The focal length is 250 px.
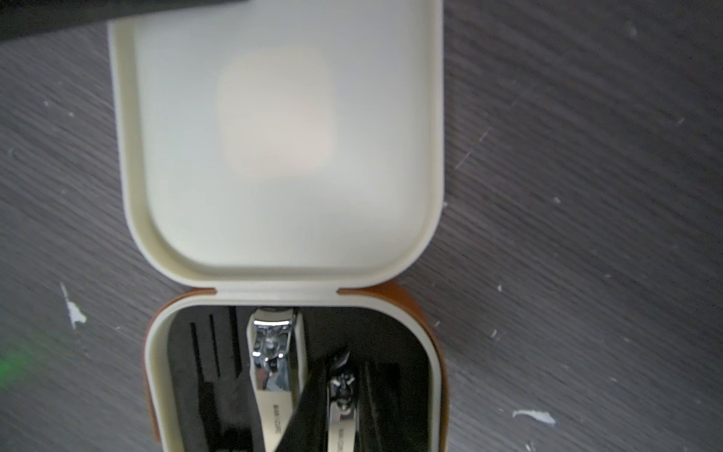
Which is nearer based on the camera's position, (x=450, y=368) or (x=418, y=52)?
(x=418, y=52)

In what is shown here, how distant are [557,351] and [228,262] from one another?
126 millimetres

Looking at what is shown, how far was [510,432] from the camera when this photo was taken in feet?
0.33

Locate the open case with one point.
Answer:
(154, 344)

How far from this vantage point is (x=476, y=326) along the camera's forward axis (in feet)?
0.31

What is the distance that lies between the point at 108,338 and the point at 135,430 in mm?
47

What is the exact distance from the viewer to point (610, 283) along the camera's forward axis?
0.287 feet

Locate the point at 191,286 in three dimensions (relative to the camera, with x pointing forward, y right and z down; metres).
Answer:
(0.103, -0.065, 0.022)

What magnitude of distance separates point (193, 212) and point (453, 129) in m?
0.10

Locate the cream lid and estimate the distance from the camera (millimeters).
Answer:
(281,137), 83 millimeters

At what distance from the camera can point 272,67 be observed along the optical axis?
8.2cm

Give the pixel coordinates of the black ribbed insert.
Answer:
(195,351)

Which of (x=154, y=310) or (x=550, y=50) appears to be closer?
(x=550, y=50)

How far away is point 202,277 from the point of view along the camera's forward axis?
0.09 meters

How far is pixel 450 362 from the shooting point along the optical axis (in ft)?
0.33

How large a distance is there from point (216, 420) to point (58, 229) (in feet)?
0.33

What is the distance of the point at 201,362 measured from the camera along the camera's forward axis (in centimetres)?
9.8

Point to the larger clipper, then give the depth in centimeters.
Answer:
[271,351], 8.6 centimeters

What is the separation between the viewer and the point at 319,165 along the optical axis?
0.274ft

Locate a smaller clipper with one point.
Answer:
(340, 395)

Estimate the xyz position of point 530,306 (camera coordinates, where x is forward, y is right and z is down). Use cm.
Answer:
(9.2, 6.5, 2.7)
